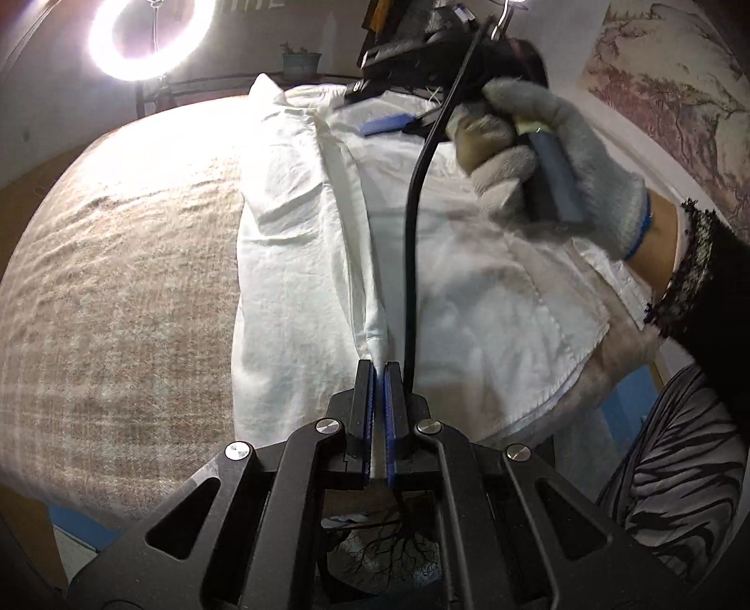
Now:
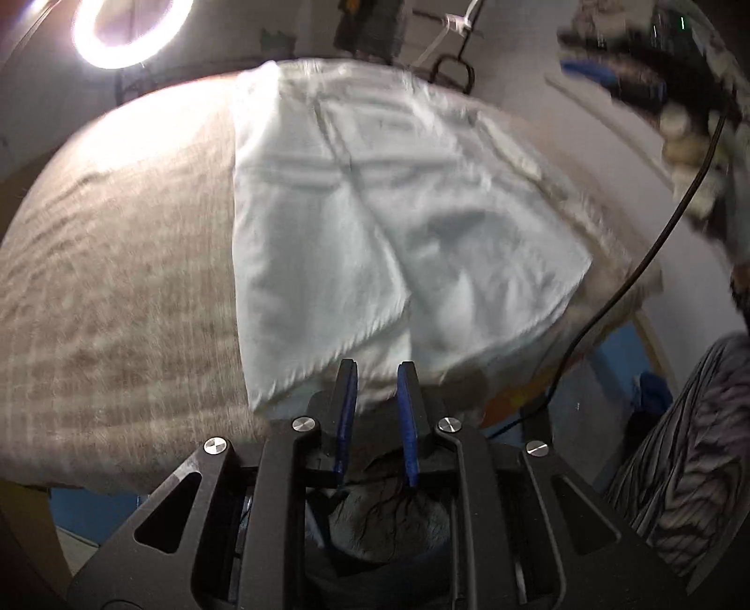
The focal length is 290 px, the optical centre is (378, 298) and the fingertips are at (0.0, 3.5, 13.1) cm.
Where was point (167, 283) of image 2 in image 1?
[174, 344]
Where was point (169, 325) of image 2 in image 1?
[176, 390]
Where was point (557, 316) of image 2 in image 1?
[568, 388]
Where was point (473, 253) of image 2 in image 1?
[489, 322]
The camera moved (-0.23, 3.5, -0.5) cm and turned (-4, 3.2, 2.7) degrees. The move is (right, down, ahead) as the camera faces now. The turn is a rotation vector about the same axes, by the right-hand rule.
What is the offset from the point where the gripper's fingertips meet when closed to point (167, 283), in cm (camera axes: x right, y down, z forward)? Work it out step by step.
Same point in image 1: (174, 344)
Lens distortion: too large to triangulate
Depth: about 15.2 cm
Right of the camera: about -13.8 cm
Down from the camera: about -1.0 cm
From the fingertips = (right, down, depth) - fingertips = (-13.8, -1.0, 15.2) - (0.0, 3.5, 13.1) = (-13.8, -4.5, 2.1) cm
Is that point where the fingertips would close? no
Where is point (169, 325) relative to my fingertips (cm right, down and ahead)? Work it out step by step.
Same point in image 1: (176, 390)
Lens distortion: too large to triangulate
Depth: about 13.8 cm
Right of the camera: about -12.4 cm
Down from the camera: about 1.6 cm
From the fingertips = (right, down, depth) - fingertips = (-12.4, 1.6, 13.8) - (0.0, 3.5, 13.1) = (-12.4, -1.9, 0.7) cm
Is that point where the fingertips would close? no
